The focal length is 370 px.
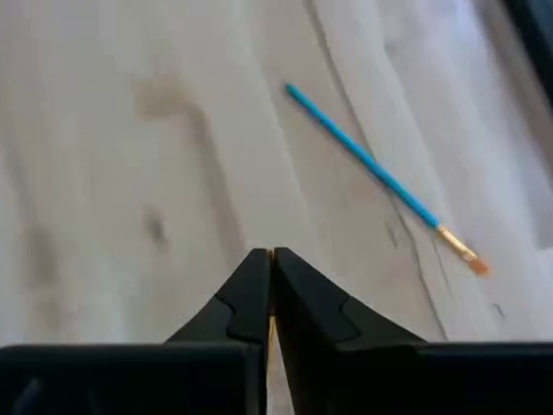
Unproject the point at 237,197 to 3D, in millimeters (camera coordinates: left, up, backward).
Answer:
(25, 6, -240)

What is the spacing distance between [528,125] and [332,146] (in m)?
0.14

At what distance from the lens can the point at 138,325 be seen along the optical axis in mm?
217

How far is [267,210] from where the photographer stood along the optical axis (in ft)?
0.79

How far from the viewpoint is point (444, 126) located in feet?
0.89

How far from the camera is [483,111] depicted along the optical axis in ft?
0.91

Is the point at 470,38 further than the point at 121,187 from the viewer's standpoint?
Yes

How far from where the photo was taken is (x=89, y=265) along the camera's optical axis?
0.716 feet

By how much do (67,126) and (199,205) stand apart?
0.10 m

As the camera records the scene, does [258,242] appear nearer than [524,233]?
Yes

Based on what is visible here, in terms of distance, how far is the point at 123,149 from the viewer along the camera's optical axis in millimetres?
234

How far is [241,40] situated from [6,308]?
22.8 centimetres

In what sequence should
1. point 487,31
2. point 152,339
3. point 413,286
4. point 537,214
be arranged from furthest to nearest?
1. point 487,31
2. point 537,214
3. point 413,286
4. point 152,339

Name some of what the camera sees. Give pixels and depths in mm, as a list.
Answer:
- blue-handled paintbrush (365, 161): 256 mm

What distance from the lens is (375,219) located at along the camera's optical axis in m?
0.25

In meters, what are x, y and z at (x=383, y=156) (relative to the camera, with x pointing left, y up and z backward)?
(-0.071, 0.035, -0.260)

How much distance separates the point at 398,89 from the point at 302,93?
0.07m

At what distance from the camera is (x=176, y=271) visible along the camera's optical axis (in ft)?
0.74
